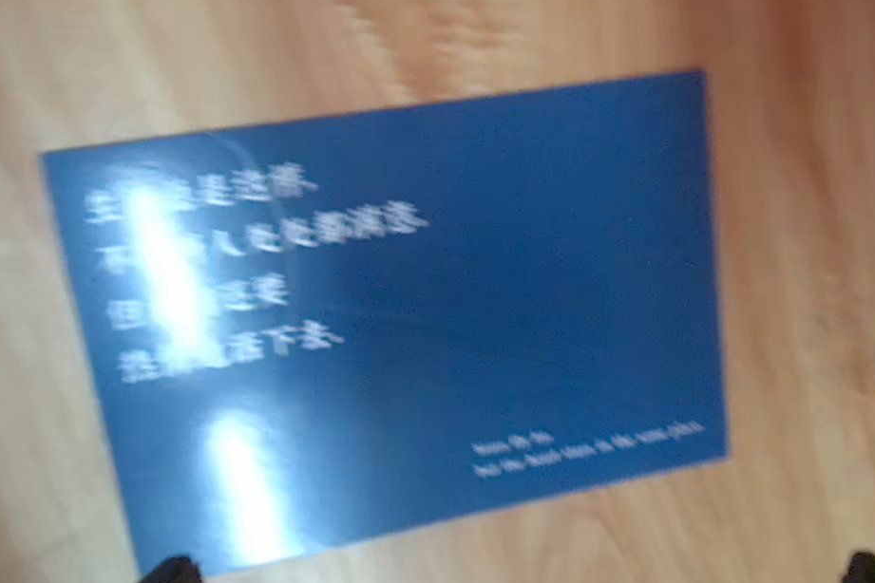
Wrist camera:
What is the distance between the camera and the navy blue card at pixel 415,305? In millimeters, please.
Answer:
I'd estimate 144 millimeters.
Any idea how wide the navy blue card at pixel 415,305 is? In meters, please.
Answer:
0.091 meters
